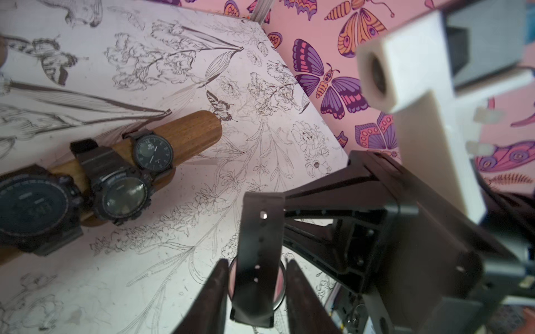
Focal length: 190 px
Query: How far in front of the end effector tip, along its axis, is the black watch located at (41, 199), in cm? Leave out the unit.
Result: 5.3
Query: Could you tell me the side and height adjustment to line the gripper up with the black watch located at (41, 199), in cm?
Result: left by 16.5 and up by 0.1
